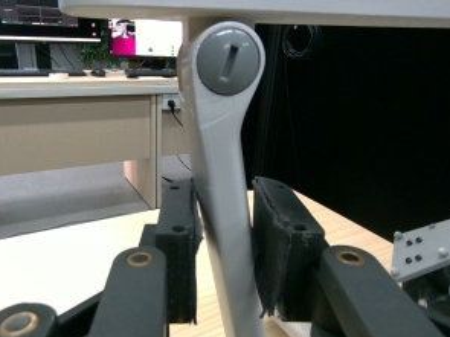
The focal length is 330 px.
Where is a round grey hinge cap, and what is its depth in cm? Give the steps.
Position in the image: (240, 51)
Edge pixels: (228, 28), (228, 95)
Size in pixels = 95 - 28 = 67 px
Actual size ≈ 1.4 cm
Distance from the camera = focal length · actual size / size in pixels = 330 · 1.4 / 67 = 6.9 cm
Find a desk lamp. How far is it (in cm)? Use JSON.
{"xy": [215, 130], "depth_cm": 7.8}
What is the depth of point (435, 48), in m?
1.011
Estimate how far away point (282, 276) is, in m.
0.078
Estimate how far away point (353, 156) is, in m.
1.303
